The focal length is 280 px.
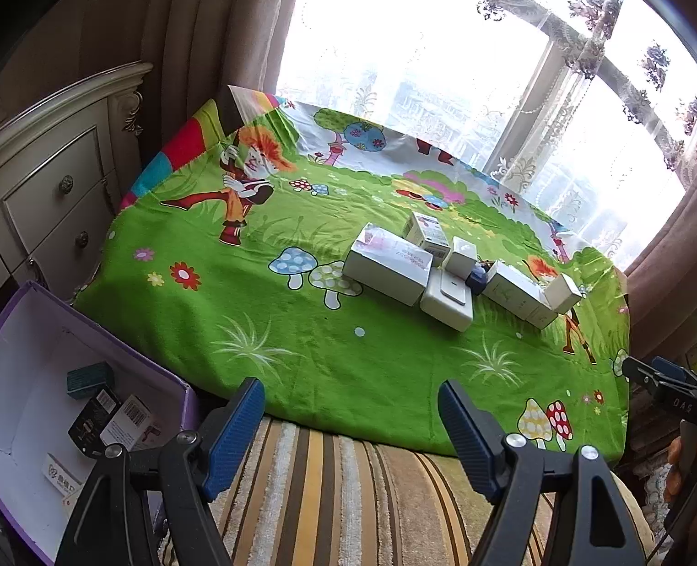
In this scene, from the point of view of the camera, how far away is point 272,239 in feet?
1.056

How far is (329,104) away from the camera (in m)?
0.587

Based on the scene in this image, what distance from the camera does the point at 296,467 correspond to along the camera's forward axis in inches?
5.76

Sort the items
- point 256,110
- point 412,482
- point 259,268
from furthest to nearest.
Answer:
point 256,110 > point 259,268 > point 412,482

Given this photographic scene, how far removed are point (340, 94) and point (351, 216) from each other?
1.314 ft

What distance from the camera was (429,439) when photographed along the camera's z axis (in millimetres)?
206

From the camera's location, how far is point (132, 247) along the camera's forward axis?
220 mm

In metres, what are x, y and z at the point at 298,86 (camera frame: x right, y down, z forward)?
(-0.119, -0.478, 0.555)

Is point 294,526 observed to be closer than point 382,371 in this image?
Yes

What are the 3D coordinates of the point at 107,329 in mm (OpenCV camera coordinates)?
(-223, 37, 187)

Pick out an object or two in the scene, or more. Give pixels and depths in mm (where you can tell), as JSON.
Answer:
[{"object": "cream dresser", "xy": [49, 190]}, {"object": "purple-rimmed white box", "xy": [34, 310]}, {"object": "striped cushion", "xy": [347, 503], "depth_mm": 124}]

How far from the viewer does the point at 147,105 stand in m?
0.343

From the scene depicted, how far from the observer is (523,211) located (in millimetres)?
609

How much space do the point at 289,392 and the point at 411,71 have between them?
2.280 feet

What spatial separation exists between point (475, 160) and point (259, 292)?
68.0 cm

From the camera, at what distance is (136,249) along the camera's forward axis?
22.1cm

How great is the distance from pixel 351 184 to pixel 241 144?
199mm
